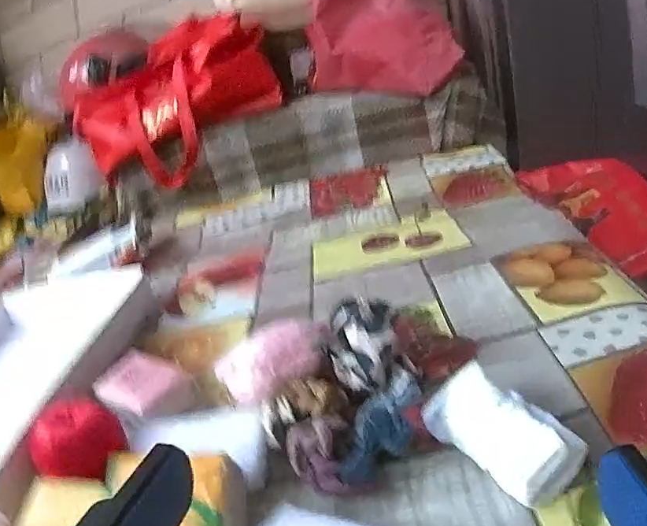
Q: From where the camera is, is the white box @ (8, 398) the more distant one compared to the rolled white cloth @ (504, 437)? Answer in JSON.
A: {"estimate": true}
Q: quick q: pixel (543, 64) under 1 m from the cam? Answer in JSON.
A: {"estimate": true}
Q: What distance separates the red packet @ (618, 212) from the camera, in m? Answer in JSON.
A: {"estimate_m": 0.64}
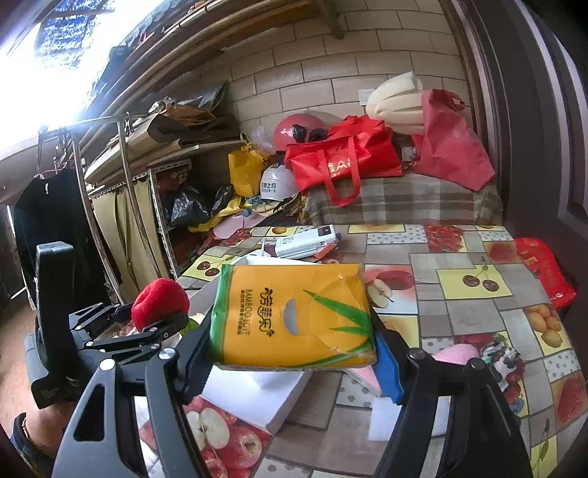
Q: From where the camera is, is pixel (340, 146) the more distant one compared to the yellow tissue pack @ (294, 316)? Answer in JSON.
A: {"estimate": true}
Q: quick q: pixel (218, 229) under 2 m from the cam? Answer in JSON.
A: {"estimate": true}
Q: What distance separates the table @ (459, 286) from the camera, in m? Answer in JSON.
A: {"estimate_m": 0.34}
